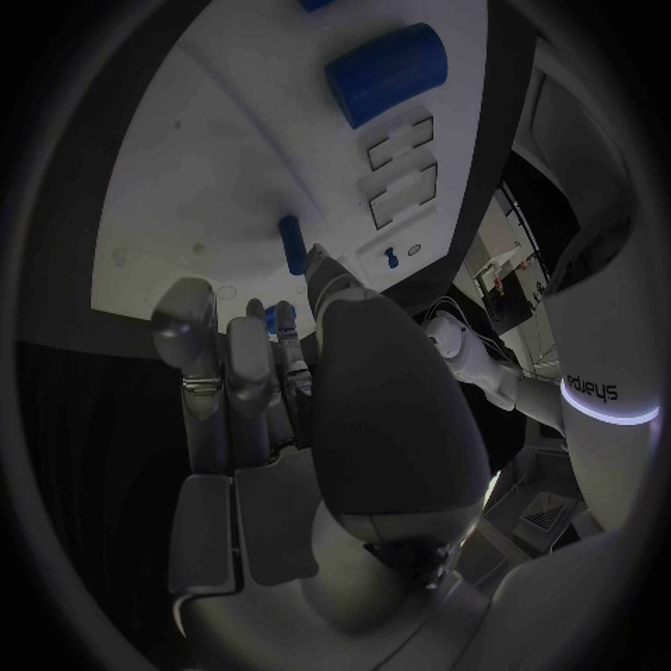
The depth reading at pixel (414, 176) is one hundred twenty-eight millimetres.
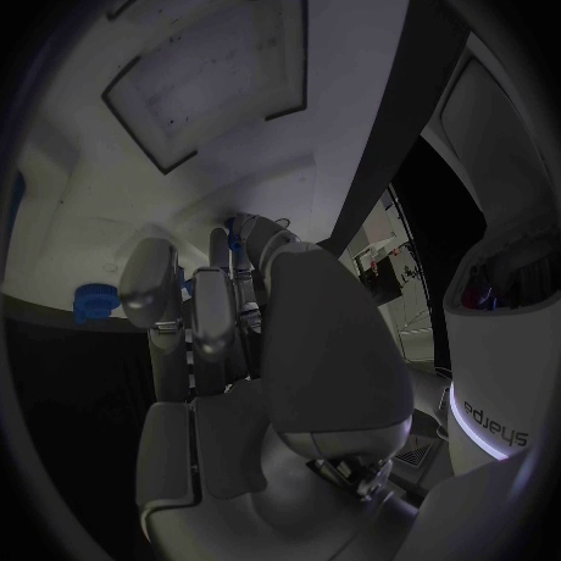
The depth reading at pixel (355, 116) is eighty-one millimetres.
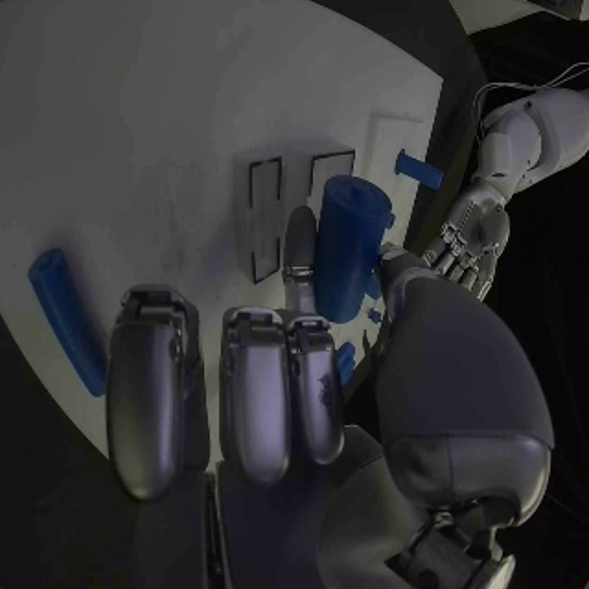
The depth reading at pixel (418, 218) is three hundred sixty-four millimetres.
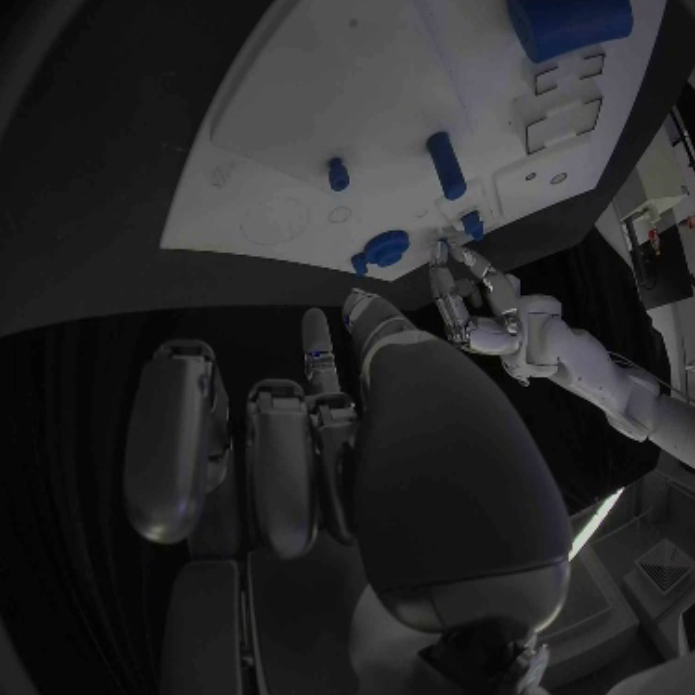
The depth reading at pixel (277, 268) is two hundred ninety-nine millimetres.
